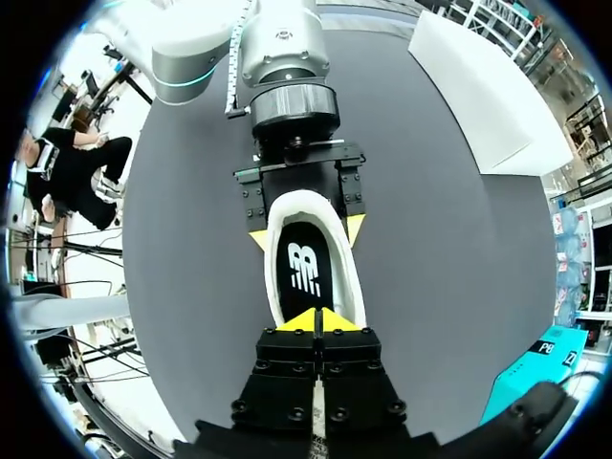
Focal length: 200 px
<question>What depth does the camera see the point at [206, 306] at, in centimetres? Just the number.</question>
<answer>23.6</answer>
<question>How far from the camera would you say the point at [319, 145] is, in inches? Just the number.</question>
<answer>7.1</answer>
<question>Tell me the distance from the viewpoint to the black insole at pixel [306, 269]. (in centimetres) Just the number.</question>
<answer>20.3</answer>
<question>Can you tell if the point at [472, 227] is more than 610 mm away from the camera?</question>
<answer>no</answer>
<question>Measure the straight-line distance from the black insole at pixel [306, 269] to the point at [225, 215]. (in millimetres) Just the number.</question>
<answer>140</answer>
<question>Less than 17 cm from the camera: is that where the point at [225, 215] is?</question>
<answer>no</answer>
